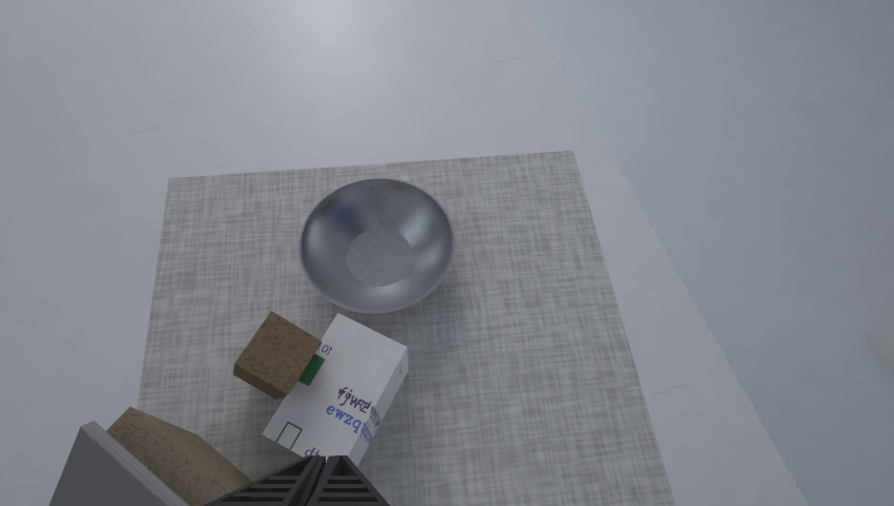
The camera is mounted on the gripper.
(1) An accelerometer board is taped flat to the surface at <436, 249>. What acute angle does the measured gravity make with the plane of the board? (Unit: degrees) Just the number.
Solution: 51
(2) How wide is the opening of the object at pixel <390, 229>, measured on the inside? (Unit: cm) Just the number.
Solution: 12.9
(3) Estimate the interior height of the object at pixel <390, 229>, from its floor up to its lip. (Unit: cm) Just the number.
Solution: 3.0
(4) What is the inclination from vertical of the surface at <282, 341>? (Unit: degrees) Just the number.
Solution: 69
